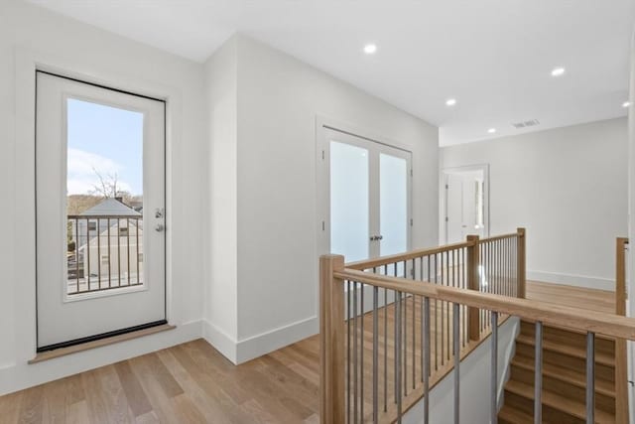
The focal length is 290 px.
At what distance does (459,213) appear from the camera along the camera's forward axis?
632 cm

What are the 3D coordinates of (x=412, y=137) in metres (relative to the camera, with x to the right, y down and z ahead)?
(1.40, -1.10, 4.30)

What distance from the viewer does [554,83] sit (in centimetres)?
331

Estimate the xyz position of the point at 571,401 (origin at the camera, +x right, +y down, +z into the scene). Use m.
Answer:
(2.63, 1.96, 3.01)

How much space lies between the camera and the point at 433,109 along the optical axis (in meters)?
4.12

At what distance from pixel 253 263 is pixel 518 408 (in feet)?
11.2

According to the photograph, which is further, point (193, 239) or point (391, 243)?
point (391, 243)

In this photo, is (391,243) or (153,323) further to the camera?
(391,243)

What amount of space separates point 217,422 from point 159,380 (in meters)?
0.65

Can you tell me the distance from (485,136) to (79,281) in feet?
20.7

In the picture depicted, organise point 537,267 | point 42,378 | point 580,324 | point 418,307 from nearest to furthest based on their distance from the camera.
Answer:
point 580,324
point 42,378
point 418,307
point 537,267

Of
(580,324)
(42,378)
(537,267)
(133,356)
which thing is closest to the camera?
(580,324)

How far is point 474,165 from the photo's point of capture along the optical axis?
5.88 metres

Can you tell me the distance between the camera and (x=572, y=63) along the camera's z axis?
2854 mm

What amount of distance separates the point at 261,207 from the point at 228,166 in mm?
430

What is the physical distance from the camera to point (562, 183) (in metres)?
4.86

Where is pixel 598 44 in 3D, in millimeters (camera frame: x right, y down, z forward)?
(2452, -1462, 2537)

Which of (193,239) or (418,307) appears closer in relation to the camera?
(193,239)

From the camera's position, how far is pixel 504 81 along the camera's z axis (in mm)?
3260

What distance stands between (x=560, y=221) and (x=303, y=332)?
4.82m

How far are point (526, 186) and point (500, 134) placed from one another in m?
1.04

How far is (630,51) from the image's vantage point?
8.40 ft

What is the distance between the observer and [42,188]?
81.4 inches
